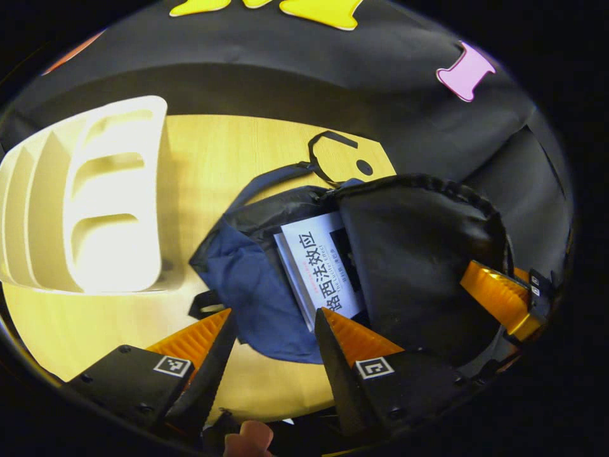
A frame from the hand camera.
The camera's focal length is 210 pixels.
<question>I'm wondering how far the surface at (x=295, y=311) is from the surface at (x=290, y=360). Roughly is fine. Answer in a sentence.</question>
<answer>Taking depth into account, the surface at (x=290, y=360) and the surface at (x=295, y=311) are 0.10 meters apart.</answer>
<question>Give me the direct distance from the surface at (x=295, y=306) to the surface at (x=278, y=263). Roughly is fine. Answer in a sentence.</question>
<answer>A string stretched from the surface at (x=295, y=306) to the surface at (x=278, y=263) would measure 0.08 meters.</answer>
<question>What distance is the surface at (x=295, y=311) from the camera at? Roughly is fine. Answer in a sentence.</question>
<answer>Judging by eye, the surface at (x=295, y=311) is 0.27 meters from the camera.</answer>
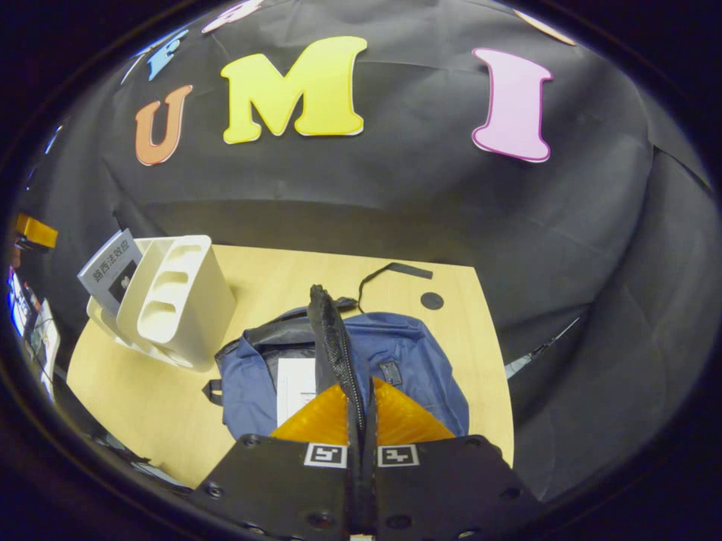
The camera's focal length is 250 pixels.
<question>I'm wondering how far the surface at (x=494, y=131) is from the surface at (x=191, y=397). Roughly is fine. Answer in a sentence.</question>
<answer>Taking depth into account, the surface at (x=191, y=397) and the surface at (x=494, y=131) are 0.81 meters apart.</answer>
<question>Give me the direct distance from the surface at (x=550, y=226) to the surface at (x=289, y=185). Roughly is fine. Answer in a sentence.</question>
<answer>A string stretched from the surface at (x=550, y=226) to the surface at (x=289, y=185) would measure 0.63 meters.</answer>
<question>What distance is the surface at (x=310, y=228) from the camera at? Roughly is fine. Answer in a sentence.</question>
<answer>Judging by eye, the surface at (x=310, y=228) is 0.62 meters from the camera.</answer>
